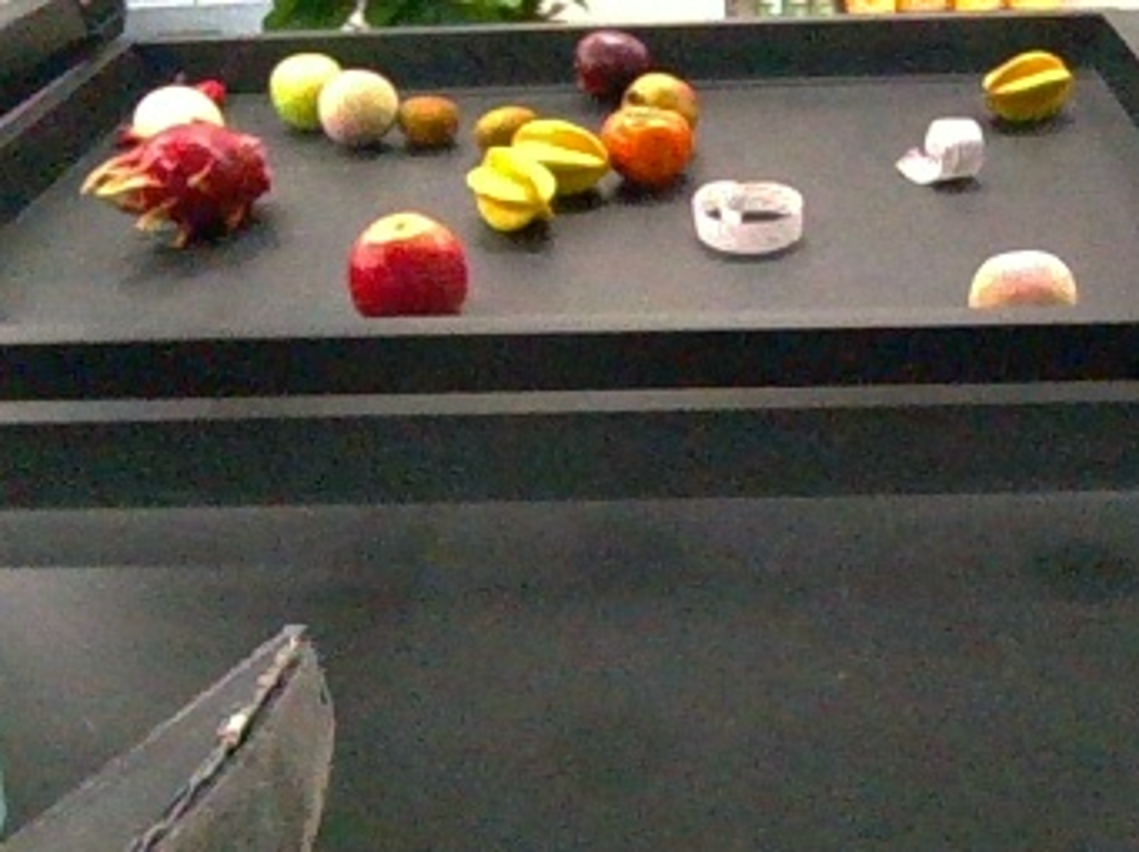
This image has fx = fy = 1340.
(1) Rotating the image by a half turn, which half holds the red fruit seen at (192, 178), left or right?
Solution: right
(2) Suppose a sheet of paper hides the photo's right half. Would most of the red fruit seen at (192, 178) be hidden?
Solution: no
